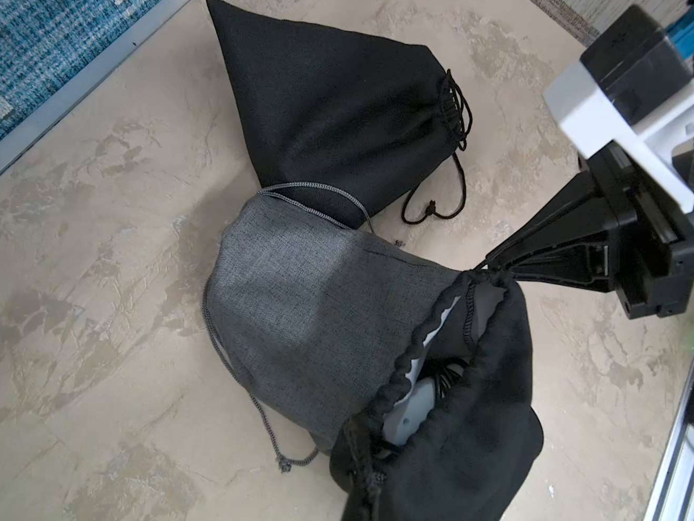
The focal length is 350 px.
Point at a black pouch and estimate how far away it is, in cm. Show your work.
Pixel: (351, 105)
Opposite edges: (305, 203), (346, 31)
Size in the image = sqrt((346 - 305)^2 + (203 - 31)^2) = 177 px
Physical size: about 14.7 cm
Depth = focal length * physical size / size in the image = 350 * 14.7 / 177 = 29.1 cm
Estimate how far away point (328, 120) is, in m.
0.30
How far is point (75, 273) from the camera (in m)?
0.31
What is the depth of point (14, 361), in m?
0.29
